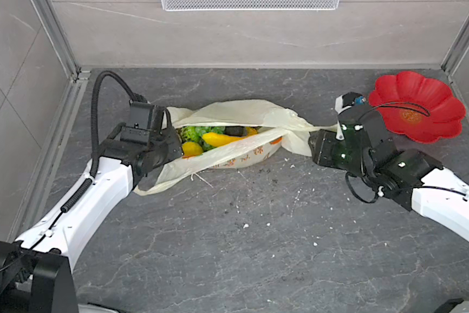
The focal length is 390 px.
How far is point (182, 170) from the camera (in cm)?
84.8
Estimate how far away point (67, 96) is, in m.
1.231
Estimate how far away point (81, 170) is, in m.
1.009
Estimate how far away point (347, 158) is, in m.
0.686
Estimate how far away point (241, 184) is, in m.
0.985
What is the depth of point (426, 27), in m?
1.164
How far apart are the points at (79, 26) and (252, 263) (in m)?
0.810
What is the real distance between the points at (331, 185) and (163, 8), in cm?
59.7
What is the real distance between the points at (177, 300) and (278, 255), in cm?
23.1
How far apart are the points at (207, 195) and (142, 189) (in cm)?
19.9
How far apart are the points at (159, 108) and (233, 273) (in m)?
0.407
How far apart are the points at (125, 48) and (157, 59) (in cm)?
10.2
